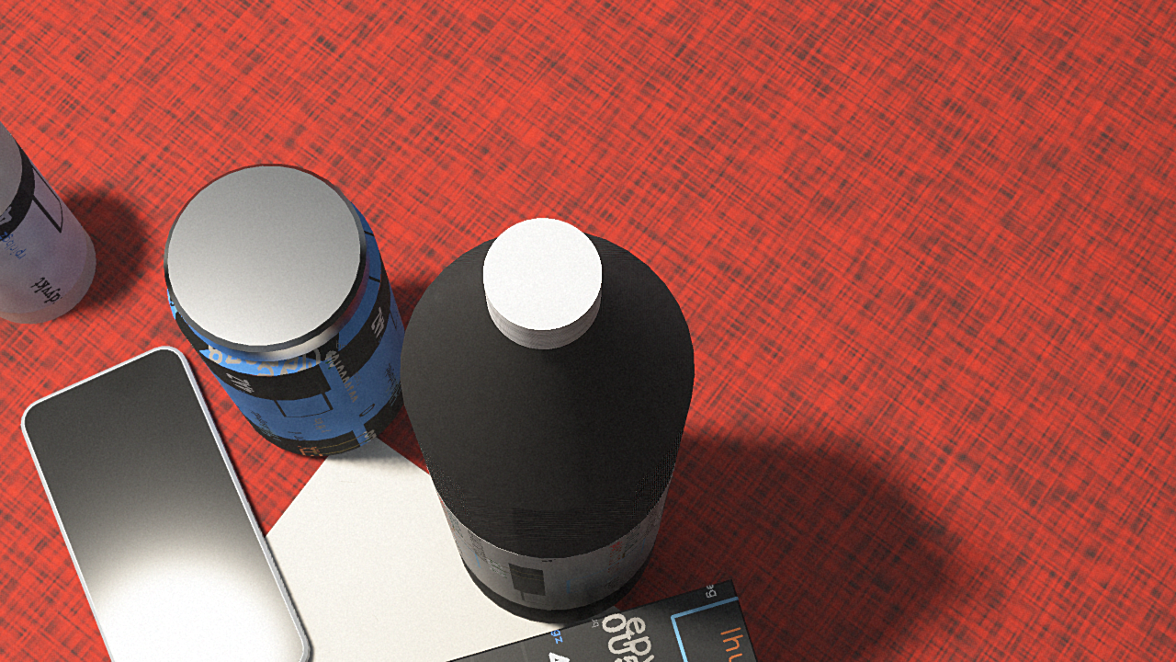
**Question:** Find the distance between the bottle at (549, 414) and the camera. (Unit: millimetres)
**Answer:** approx. 437 millimetres

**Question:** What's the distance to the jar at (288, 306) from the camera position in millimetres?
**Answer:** approx. 573 millimetres

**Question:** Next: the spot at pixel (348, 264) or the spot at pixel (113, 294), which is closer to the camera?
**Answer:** the spot at pixel (348, 264)

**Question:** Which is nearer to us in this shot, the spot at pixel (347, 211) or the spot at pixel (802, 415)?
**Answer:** the spot at pixel (347, 211)

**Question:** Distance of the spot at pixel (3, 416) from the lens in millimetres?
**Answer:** approx. 714 millimetres

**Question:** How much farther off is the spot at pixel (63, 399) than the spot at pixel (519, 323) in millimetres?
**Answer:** approx. 307 millimetres

